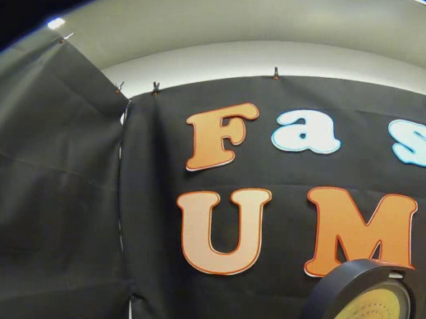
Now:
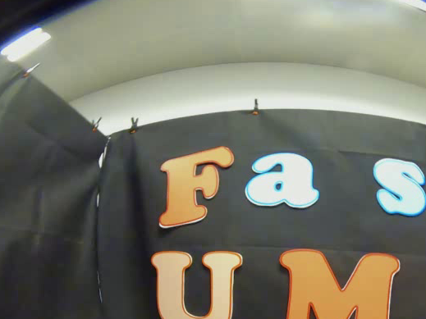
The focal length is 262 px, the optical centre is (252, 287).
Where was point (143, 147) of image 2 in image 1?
[166, 106]
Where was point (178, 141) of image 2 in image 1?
[202, 100]
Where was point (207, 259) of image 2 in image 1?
[235, 196]
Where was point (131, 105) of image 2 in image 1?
[152, 74]
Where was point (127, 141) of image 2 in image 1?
[150, 101]
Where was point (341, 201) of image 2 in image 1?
[360, 150]
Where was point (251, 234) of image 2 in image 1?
[278, 175]
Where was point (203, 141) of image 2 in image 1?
[228, 100]
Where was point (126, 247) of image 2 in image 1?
[149, 193]
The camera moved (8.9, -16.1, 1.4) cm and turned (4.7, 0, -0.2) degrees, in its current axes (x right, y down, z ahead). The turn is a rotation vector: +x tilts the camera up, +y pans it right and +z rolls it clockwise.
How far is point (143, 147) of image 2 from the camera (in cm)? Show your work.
Match in image 1: (166, 106)
Lens distortion: too large to triangulate
Depth by eye ≈ 87.1 cm
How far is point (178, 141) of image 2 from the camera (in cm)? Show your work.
Match in image 1: (202, 100)
Lens distortion: too large to triangulate
Depth by eye ≈ 84.8 cm
